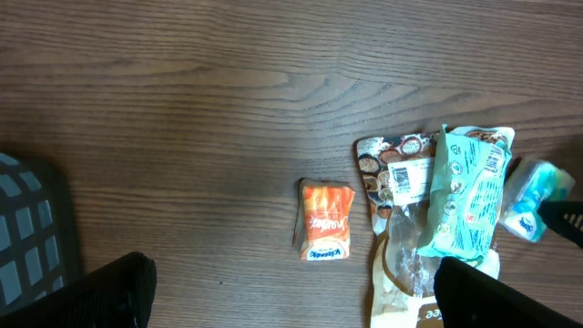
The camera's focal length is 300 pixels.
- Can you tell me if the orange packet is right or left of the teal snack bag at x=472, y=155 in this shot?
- Left
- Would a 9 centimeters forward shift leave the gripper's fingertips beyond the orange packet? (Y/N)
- N
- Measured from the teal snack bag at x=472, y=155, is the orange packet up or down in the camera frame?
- Down
